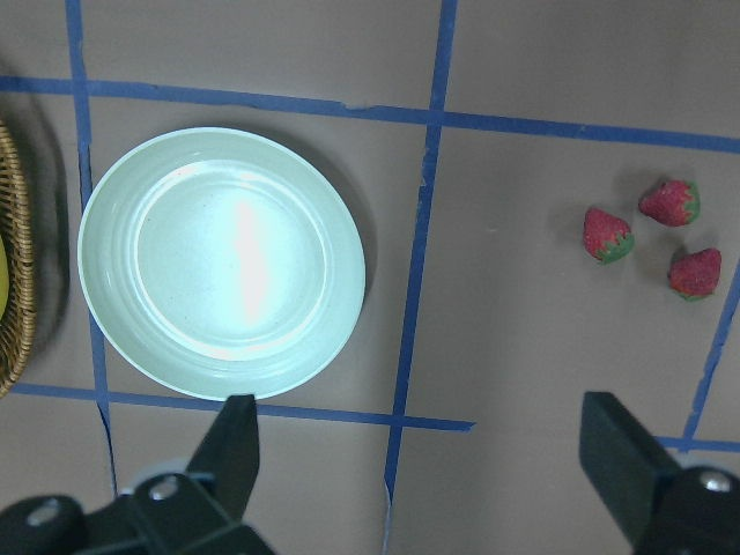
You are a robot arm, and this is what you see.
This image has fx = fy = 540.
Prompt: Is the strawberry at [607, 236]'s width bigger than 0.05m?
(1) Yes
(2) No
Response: (2) No

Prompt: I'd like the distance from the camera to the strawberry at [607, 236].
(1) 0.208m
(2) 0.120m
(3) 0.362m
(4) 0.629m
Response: (3) 0.362m

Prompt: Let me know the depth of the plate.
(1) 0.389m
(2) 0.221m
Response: (1) 0.389m

